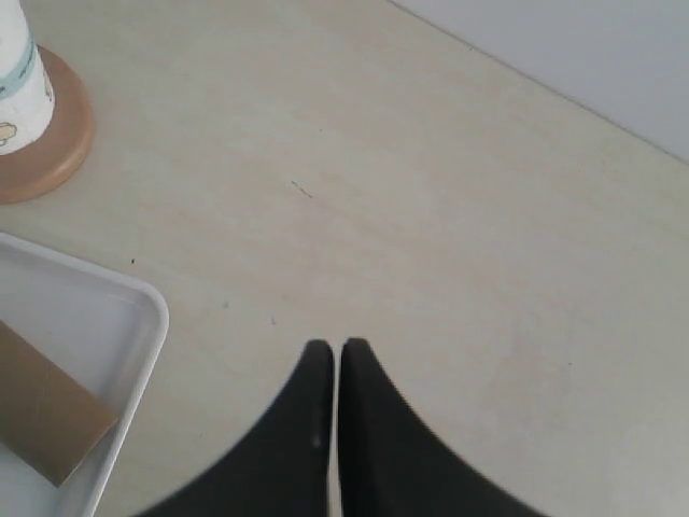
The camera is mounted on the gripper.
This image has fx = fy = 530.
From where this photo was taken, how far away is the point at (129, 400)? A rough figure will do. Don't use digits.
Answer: three hundred seventy-one millimetres
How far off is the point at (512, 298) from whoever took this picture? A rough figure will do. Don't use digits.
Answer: five hundred millimetres
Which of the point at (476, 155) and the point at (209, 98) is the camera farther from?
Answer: the point at (476, 155)
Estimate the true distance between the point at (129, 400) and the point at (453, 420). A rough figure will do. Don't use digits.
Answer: two hundred fifty-six millimetres
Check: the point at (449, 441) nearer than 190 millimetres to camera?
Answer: no
